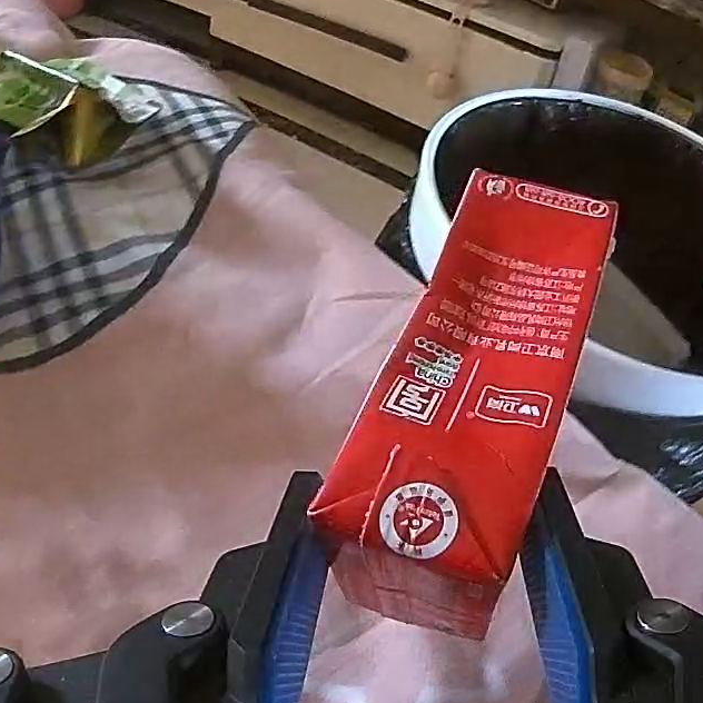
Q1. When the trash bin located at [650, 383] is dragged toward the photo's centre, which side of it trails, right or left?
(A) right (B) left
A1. (A)

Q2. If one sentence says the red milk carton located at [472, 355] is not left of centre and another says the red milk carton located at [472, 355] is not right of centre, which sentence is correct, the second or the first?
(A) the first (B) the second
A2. (A)

